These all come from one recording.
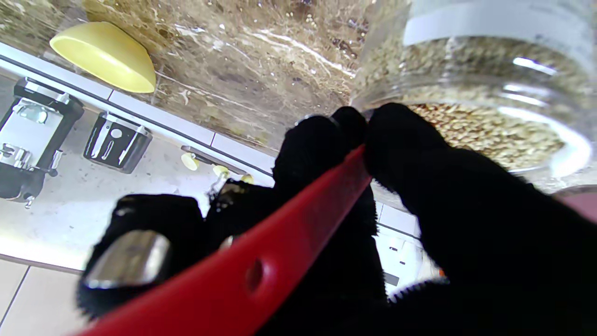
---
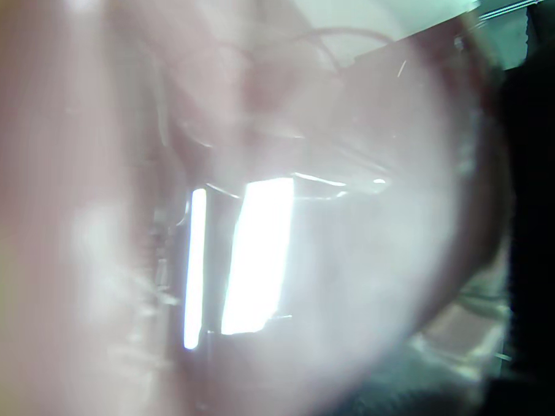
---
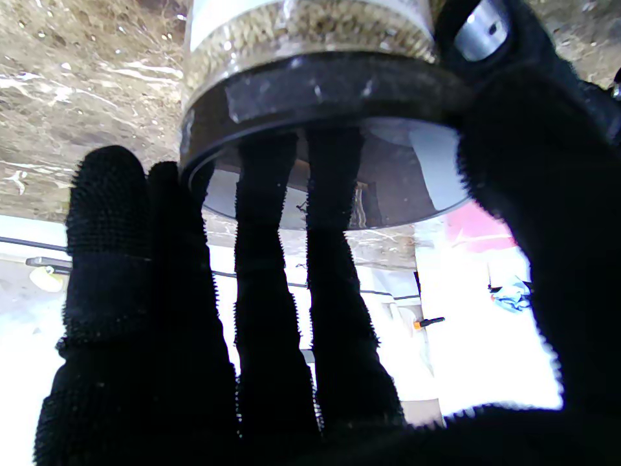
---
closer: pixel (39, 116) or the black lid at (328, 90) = the black lid at (328, 90)
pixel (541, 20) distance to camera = 7 inches
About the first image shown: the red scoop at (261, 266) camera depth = 2 inches
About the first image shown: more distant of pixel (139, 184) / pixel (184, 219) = pixel (139, 184)
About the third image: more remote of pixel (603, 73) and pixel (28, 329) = pixel (28, 329)
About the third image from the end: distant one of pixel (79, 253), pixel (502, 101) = pixel (79, 253)
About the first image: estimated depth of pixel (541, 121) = 3 inches
